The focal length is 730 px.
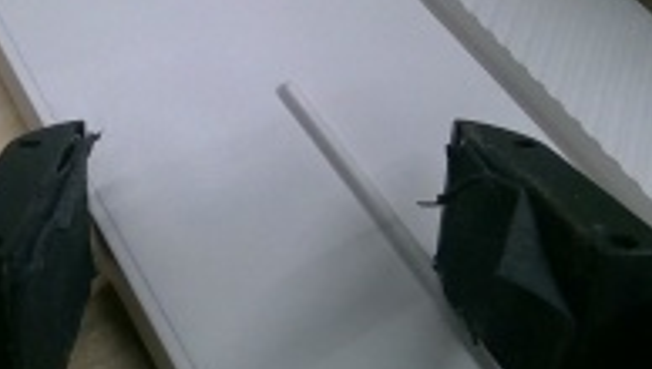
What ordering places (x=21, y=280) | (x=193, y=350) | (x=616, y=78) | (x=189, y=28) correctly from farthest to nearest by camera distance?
(x=616, y=78), (x=189, y=28), (x=193, y=350), (x=21, y=280)

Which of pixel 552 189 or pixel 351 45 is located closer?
pixel 552 189

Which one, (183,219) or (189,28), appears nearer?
(183,219)

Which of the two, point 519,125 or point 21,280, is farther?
point 519,125

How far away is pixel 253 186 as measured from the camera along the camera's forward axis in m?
0.098

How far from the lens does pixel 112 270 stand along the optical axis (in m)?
0.090

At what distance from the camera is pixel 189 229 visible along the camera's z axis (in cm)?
9.2

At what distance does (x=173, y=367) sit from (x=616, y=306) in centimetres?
4.7

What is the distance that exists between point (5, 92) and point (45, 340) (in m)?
0.064

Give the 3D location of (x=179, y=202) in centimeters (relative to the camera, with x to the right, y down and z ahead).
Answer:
(-1.9, 0.2, 9.4)

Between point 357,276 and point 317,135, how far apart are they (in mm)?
22

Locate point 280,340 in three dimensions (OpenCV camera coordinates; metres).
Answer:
(-0.006, 0.019, 0.089)

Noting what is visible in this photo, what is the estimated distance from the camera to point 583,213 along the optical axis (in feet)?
0.261

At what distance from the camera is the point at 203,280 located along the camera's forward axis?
0.294 ft

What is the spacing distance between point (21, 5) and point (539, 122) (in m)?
0.086

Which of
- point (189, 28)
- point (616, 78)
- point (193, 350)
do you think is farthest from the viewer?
point (616, 78)

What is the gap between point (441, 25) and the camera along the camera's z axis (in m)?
0.135

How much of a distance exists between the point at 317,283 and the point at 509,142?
0.096 feet

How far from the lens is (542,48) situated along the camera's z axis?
134mm

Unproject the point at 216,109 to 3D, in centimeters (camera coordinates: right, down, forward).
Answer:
(-1.6, -1.1, 10.3)

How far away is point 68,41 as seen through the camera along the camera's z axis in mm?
104

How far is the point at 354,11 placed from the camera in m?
0.130
